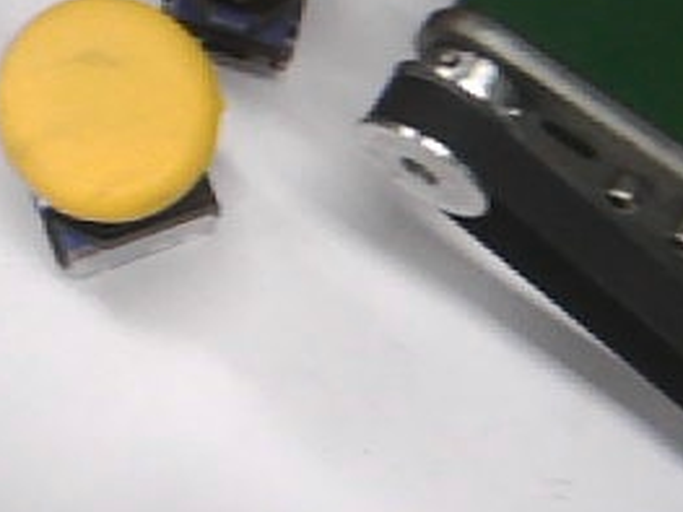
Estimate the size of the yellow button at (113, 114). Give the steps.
Real span ≈ 3.8 cm
Edge pixels: (36, 17), (179, 196)
Span in the image = √((179 - 36)² + (196 - 17)²) = 229 px
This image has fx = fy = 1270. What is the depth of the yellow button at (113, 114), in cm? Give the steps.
Depth = focal length × real span / span in the image = 1270 × 3.8 / 229 = 21.1 cm
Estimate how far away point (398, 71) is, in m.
0.229
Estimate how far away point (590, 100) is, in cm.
22.1
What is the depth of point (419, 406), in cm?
28.7
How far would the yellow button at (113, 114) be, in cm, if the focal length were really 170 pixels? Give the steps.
Depth = focal length × real span / span in the image = 170 × 3.8 / 229 = 2.8 cm
